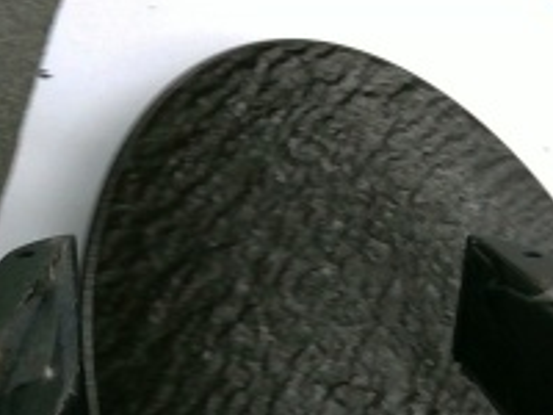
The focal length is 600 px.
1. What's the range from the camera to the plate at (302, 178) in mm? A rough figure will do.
180
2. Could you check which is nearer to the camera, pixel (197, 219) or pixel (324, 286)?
pixel (197, 219)
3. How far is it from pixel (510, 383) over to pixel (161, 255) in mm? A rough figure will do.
78
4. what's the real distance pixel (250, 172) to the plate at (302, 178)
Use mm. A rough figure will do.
21
